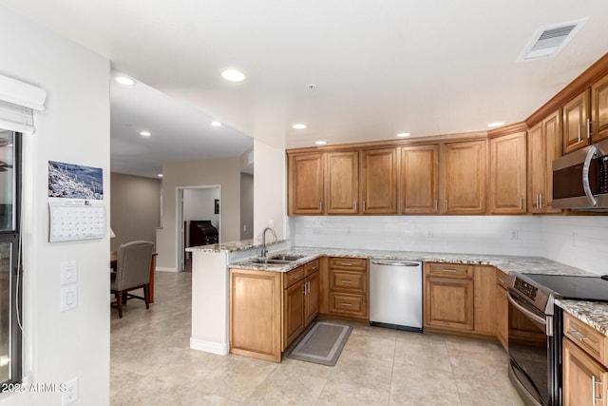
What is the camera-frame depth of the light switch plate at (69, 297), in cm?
159.0
